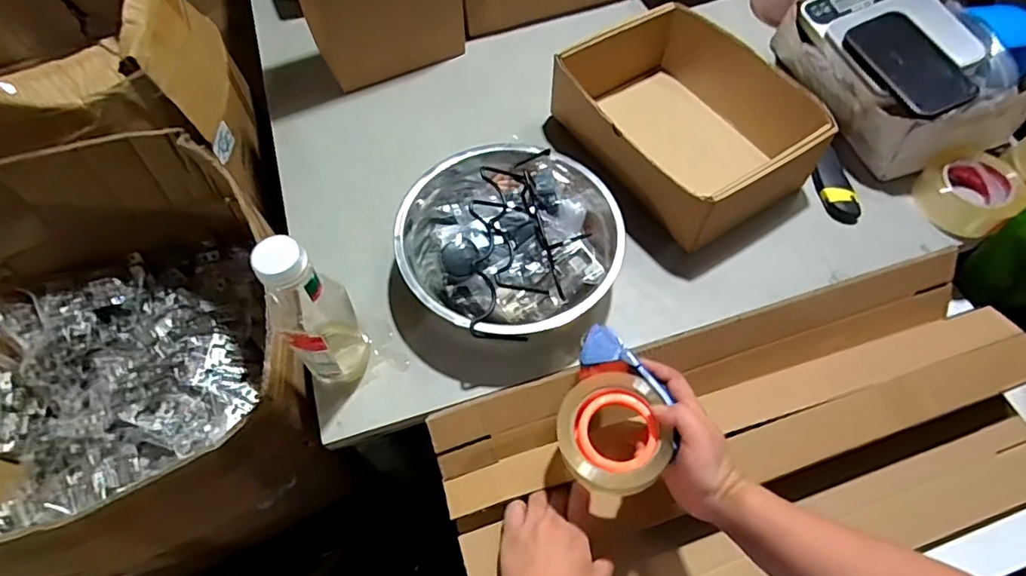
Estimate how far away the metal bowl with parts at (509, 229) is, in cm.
63.5
